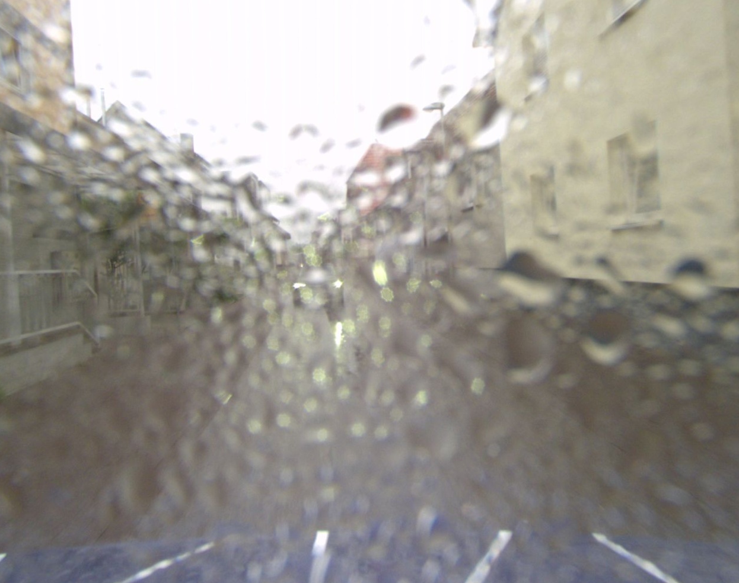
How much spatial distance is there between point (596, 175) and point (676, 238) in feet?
6.83

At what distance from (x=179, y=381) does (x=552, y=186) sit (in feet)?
26.0

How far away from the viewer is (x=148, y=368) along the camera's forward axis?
8.26 meters

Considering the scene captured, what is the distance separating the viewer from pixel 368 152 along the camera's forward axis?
1604 inches

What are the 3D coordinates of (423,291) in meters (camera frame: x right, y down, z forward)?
(2.18, -0.01, 23.26)

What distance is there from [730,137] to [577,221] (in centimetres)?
352

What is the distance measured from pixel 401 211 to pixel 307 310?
12322 mm

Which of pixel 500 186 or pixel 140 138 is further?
pixel 140 138

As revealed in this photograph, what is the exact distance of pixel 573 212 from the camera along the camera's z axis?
30.2 ft

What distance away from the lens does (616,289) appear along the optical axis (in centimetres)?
800

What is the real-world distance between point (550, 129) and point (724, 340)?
496 centimetres

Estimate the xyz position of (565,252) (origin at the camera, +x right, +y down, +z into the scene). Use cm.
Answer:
(333, -69, 962)

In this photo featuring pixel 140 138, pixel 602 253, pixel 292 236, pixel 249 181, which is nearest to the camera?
pixel 602 253

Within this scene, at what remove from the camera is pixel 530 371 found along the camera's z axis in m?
7.53

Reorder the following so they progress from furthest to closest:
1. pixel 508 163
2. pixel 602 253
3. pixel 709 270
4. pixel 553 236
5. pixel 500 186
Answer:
pixel 500 186 → pixel 508 163 → pixel 553 236 → pixel 602 253 → pixel 709 270

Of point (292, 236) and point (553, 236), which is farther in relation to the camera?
point (292, 236)

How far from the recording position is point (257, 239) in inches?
1743

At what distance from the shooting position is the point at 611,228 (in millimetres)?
8029

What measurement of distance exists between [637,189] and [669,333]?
213 centimetres

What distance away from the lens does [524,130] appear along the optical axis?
11.1 meters

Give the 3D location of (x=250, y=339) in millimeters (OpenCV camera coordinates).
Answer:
(-2532, 1003, 11186)

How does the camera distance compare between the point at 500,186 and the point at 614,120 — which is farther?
the point at 500,186

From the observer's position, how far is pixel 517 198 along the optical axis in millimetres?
11764
